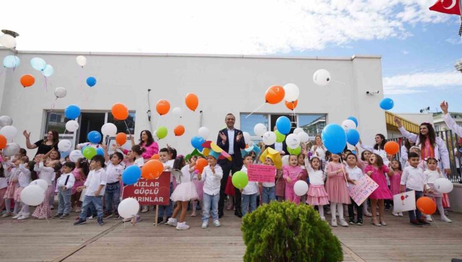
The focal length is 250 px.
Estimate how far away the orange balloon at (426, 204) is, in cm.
402.0
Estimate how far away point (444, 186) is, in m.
4.359
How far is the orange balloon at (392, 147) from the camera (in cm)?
516.0
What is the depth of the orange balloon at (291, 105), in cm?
628.5
